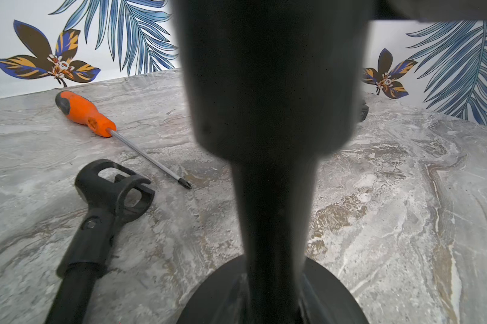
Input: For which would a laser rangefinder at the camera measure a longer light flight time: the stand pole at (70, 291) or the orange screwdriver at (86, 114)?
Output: the orange screwdriver
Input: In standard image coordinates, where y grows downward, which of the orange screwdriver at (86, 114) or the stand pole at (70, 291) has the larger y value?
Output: the stand pole
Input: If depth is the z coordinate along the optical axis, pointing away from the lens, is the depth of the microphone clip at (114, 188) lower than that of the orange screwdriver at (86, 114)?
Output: yes
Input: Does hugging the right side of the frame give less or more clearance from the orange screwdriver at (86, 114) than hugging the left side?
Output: more
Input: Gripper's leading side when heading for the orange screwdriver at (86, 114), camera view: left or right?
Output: left
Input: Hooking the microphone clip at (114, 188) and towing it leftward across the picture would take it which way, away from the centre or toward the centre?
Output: away from the centre
